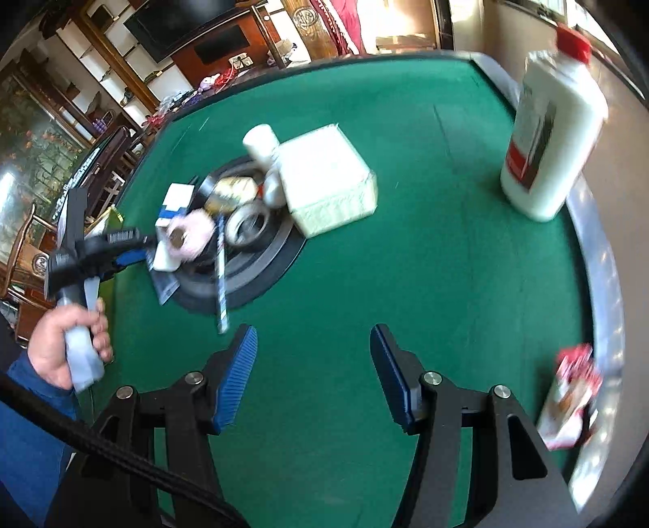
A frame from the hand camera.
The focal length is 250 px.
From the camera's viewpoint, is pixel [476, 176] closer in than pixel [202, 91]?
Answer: Yes
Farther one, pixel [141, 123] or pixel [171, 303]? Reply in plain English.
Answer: pixel [141, 123]
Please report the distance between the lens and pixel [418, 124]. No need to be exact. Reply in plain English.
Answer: I'd say 26 cm.
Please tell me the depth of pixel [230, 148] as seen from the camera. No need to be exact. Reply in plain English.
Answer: Approximately 36 cm.
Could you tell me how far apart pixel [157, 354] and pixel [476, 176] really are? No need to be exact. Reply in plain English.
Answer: Straight line: 41 cm.
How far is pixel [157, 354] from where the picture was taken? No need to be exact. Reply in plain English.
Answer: It's roughly 25 cm from the lens.
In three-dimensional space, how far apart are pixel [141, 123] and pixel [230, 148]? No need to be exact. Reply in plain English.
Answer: Close to 288 cm.
